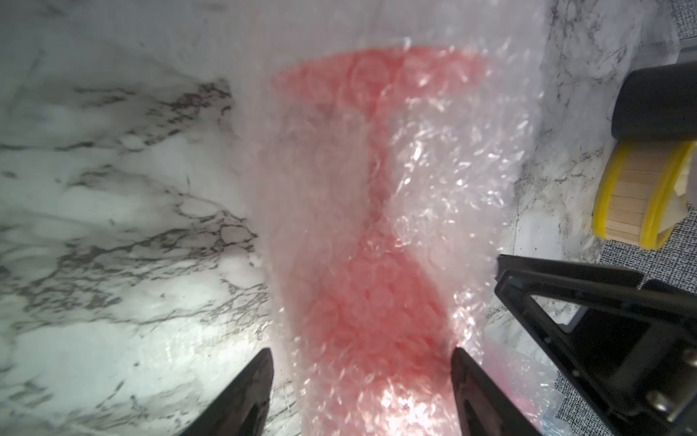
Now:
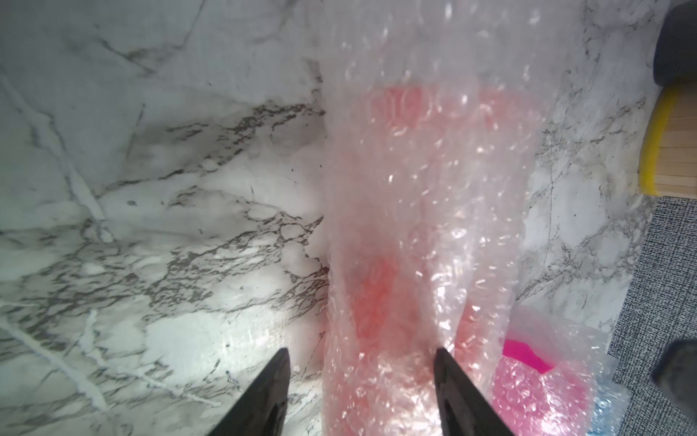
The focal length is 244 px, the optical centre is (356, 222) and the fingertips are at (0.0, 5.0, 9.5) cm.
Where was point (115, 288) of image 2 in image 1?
out of view
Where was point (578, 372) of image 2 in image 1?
[529, 412]
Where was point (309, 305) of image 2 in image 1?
[249, 321]
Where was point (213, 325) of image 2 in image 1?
[118, 339]
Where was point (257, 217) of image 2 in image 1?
[191, 213]
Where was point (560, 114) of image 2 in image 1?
[531, 149]
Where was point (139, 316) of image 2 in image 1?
[7, 323]
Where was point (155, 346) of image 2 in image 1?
[29, 362]
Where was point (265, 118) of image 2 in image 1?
[213, 99]
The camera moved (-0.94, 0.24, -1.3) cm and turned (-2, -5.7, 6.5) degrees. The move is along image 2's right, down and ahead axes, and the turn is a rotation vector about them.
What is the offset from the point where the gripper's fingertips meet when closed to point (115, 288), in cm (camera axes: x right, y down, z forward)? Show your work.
Same point in image 1: out of view, so can't triangulate
Depth: about 10.4 cm
Right of the camera = (x - centre x) * depth / focal length = (115 - 356) * 10.4 / 244 = -10.3 cm
Down from the camera = (y - centre y) * depth / focal length = (288 - 222) * 10.4 / 244 = 2.8 cm
From the fingertips = (right, down, depth) - fingertips = (-10.3, 2.8, 10.4) - (0.0, 5.0, 9.5) = (-10.3, -2.2, 0.9) cm
Between the fingers? no
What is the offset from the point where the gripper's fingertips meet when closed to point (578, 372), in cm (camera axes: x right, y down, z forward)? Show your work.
Same point in image 1: (529, 412)
Lens distortion: small, but non-square pixels can throw off triangulation
Depth: about 18.7 cm
Right of the camera: about 17.1 cm
Down from the camera: about 10.8 cm
From the fingertips = (right, down, depth) - fingertips = (17.1, 10.8, 18.7) - (0.0, 5.0, 9.5) = (17.1, 5.8, 9.2) cm
Between the fingers? no
